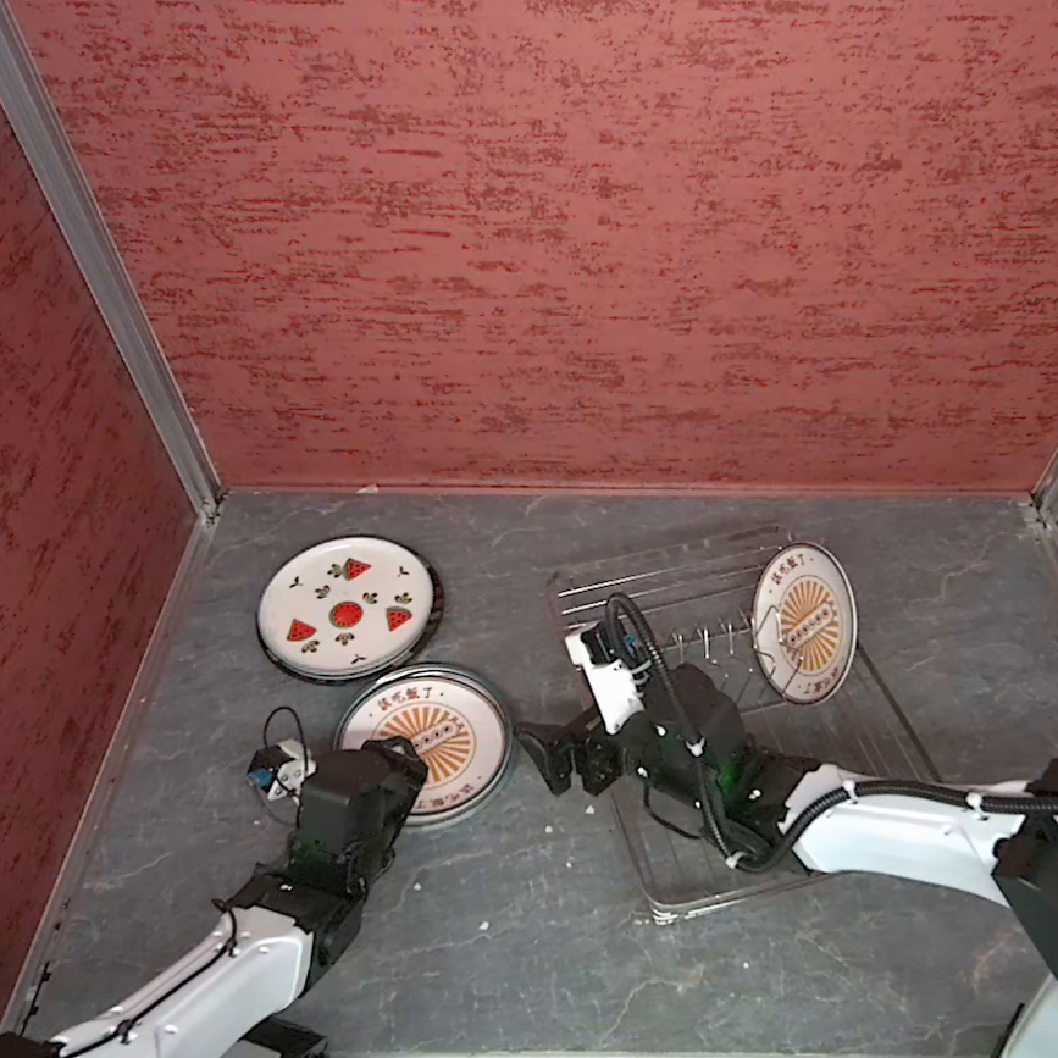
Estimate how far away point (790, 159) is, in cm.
91.0
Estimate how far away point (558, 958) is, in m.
0.84
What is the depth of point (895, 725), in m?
0.91
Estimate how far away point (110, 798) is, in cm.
97.8
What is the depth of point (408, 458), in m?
1.24
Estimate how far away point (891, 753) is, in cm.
91.2
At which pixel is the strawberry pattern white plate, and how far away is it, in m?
(337, 605), 1.079 m
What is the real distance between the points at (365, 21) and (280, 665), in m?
0.67
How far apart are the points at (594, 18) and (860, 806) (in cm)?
72.3
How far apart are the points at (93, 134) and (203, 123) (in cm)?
12.0
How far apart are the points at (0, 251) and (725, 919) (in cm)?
95.5
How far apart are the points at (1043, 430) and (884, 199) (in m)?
0.45
